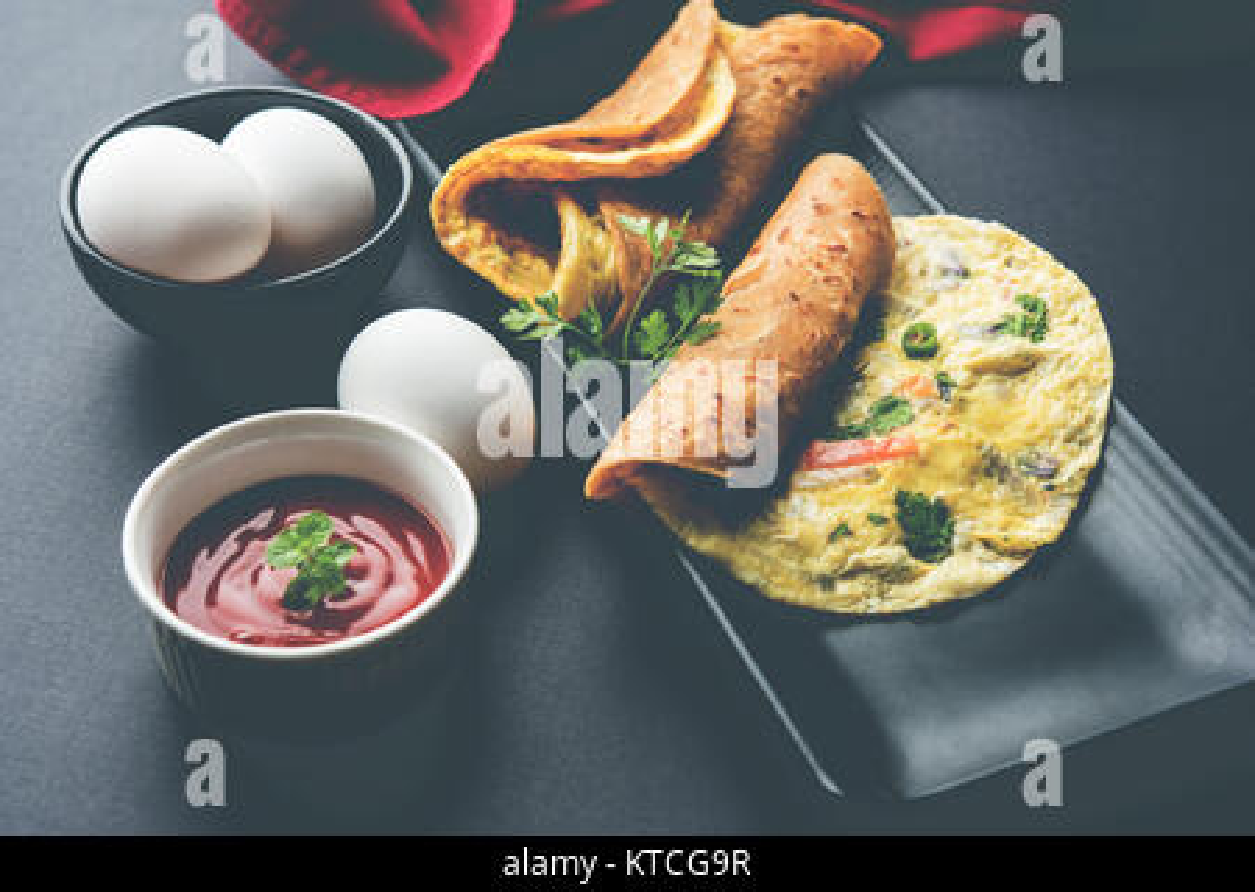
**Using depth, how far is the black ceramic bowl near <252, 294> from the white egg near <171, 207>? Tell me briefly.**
Best guess: 1.3 inches.

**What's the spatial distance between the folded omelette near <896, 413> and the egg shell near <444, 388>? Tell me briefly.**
approx 5.4 inches

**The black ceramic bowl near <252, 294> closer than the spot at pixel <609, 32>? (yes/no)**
Yes.

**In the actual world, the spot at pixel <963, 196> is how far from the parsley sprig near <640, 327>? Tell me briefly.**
Around 6.2 inches, point to point.

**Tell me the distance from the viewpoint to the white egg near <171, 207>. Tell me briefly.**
Roughly 21.4 inches.

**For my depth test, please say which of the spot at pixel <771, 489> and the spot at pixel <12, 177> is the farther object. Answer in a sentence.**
I'd go with the spot at pixel <12, 177>.

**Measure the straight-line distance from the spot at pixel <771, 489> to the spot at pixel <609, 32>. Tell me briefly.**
About 8.5 inches, straight-line.

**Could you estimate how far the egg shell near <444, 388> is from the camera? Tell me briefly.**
Around 21.4 inches.

